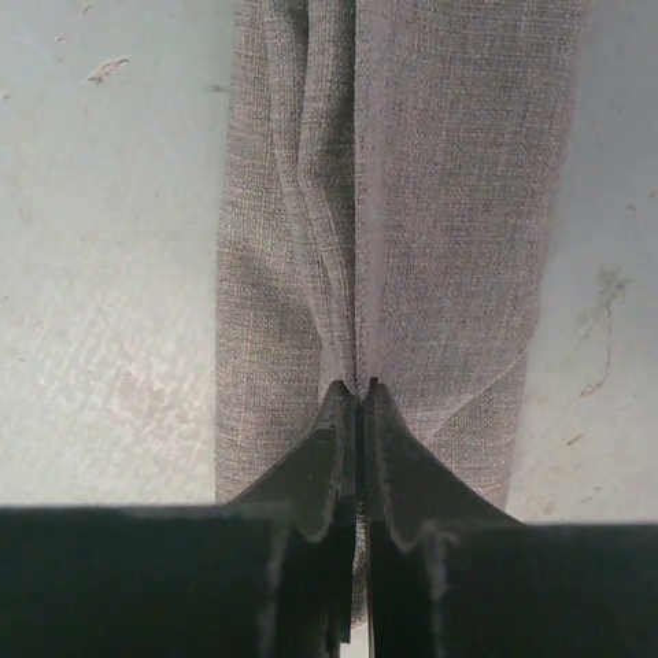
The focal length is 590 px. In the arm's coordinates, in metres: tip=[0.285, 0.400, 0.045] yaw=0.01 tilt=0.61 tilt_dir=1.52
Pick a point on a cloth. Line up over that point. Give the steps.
Cloth: at (399, 96)
Where the gripper would land: (356, 354)
Gap right in the image ≈ 0.011 m
Gap up in the image ≈ 0.073 m
Image right, in the arm's axes = (cos(yaw), sin(yaw)) = (cos(0.01), sin(0.01)) = (1.000, 0.010)
Image up, in the arm's axes = (-sin(yaw), cos(yaw)) = (-0.010, 1.000)
Move = gap right × image right + gap up × image up = 0.011 × (1.000, 0.010) + 0.073 × (-0.010, 1.000) = (0.010, 0.073) m
Goal = tip + move = (0.285, 0.400) + (0.010, 0.073) = (0.295, 0.473) m
Length of the move = √(0.010² + 0.073²) = 0.074 m
Already lined up (within 0.02 m)? 0.074 ≥ 0.02, so no
